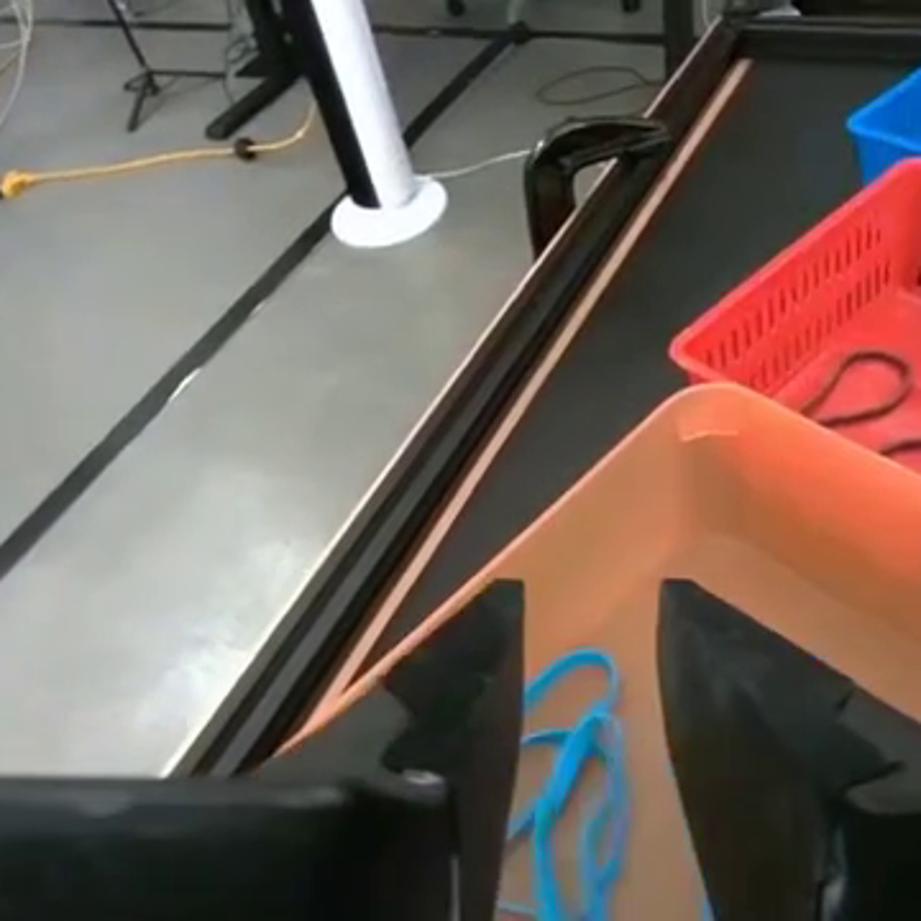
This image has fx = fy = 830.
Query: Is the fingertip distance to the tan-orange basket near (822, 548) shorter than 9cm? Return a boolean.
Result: False
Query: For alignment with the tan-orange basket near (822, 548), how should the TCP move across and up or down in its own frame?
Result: Right: 8.6cm, then down: 5.9cm
